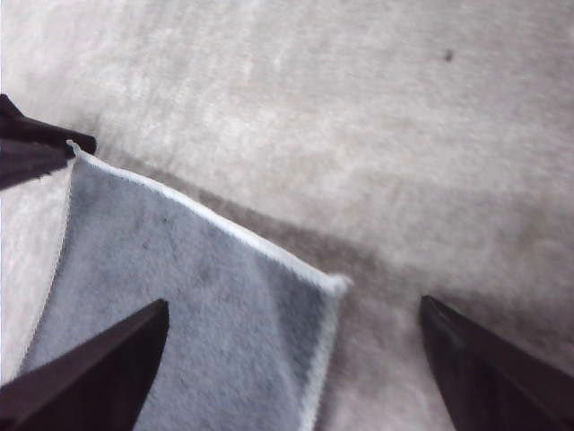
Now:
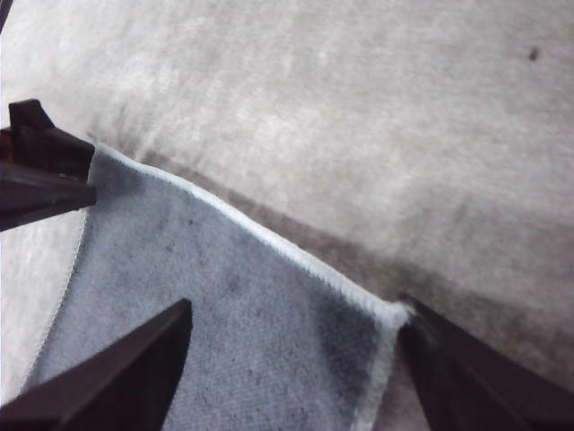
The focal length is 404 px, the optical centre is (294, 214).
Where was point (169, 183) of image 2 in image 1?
[142, 185]
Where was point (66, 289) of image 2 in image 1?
[50, 292]
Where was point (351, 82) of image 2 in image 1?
[302, 85]
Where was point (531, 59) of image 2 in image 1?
[447, 61]
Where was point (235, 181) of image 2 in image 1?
[204, 180]
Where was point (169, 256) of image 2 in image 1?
[145, 253]
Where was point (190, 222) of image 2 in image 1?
[164, 220]
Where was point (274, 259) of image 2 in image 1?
[238, 249]
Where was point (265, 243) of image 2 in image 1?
[230, 235]
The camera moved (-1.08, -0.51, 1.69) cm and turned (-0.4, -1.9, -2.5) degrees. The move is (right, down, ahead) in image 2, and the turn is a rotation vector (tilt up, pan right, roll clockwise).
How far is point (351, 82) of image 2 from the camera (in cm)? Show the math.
Same point in image 1: (302, 85)
Lens distortion: small
Corrected for the turn = (302, 85) rotated by (0.4, 1.9, 2.5) degrees = (321, 82)
Disparity in x = 321 - 351 = -30 px
Pixels from centre = 321 - 294 = 27 px
Depth = (focal length · move right - pixels from centre · move ahead) / disparity = (404 · (-1.08) - 27 · 1.69) / (-30) = (-436.32 - 45.63) / (-30) = -481.95 / (-30) = 16.1 cm
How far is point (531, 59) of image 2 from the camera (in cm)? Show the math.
Same point in image 1: (447, 61)
Lens distortion: small
Corrected for the turn = (447, 61) rotated by (0.4, 1.9, 2.5) degrees = (470, 63)
Disparity in x = 470 - 531 = -61 px
Pixels from centre = 470 - 294 = 176 px
Depth = (focal length · move right - pixels from centre · move ahead) / disparity = (404 · (-1.08) - 176 · 1.69) / (-61) = (-436.32 - 297.44) / (-61) = -733.76 / (-61) = 12.0 cm
